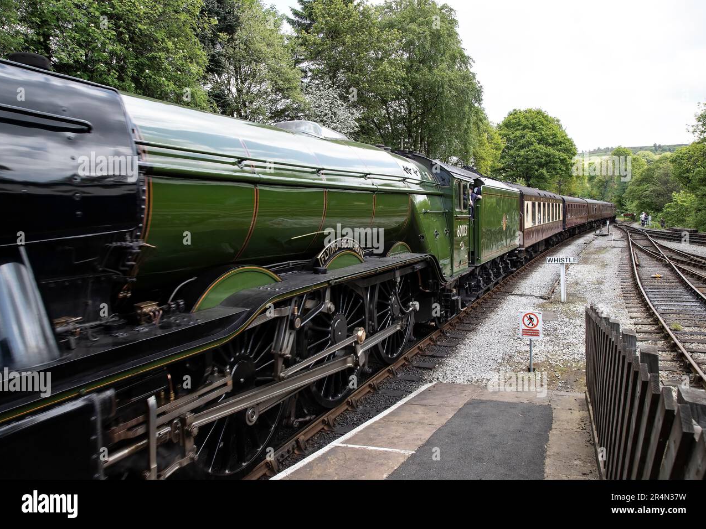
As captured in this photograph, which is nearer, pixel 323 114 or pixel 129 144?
pixel 129 144

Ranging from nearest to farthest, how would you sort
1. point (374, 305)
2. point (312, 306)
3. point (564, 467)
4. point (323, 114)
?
point (564, 467) → point (312, 306) → point (374, 305) → point (323, 114)

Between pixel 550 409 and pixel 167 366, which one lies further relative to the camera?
pixel 550 409

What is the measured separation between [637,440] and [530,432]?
8.28 ft

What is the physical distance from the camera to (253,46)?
61.4 feet

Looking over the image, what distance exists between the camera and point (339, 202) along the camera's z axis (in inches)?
210

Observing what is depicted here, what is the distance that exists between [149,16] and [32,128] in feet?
37.3

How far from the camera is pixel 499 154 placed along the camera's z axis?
2034 inches

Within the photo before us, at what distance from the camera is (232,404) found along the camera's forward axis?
11.8ft

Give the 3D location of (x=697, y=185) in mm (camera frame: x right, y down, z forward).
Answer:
(21749, -4982, 28256)

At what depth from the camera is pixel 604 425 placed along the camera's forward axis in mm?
3590

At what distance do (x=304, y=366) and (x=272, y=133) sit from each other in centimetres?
241

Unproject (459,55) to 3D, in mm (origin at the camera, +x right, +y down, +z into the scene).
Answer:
(6451, -12681, 27176)

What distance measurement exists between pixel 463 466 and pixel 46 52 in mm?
11832

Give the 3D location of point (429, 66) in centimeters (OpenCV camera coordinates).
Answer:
(451, -1159, 2623)

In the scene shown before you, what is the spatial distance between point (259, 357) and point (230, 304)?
63 centimetres

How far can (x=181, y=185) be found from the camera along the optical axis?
3405mm

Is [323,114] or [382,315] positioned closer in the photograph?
[382,315]

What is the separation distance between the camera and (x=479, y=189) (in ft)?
35.2

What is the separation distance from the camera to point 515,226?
1522 centimetres

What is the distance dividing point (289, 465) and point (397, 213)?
4000mm

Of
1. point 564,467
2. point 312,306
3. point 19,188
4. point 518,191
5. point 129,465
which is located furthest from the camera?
point 518,191

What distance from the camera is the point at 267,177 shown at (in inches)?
161
